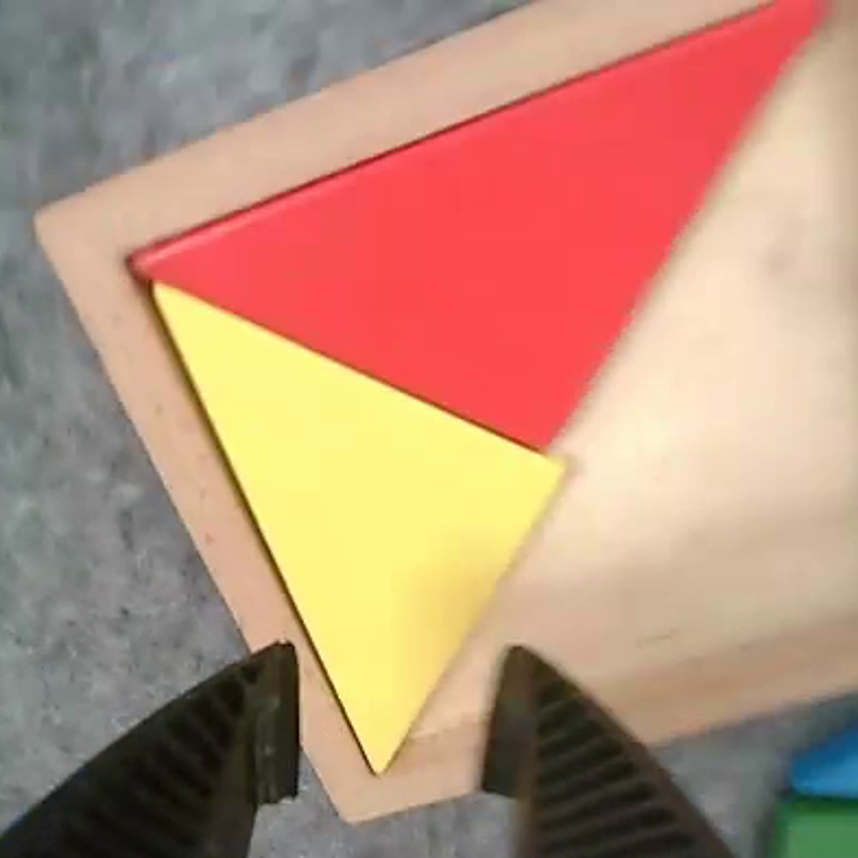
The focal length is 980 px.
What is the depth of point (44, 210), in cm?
14.0
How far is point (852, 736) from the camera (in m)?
0.19
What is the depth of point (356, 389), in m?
0.15
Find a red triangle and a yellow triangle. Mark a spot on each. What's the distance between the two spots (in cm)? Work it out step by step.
Red triangle: pixel (470, 267), depth ≈ 14.3 cm
Yellow triangle: pixel (391, 507), depth ≈ 16.1 cm
Gap across the image ≈ 3.6 cm
Depth gap = 16.1 - 14.3 = 1.8 cm
Total distance = √(gap across the image² + depth gap²) = √(3.6² + 1.8²) = 4.0 cm
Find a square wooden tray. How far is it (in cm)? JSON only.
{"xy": [765, 540], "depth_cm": 17.2}
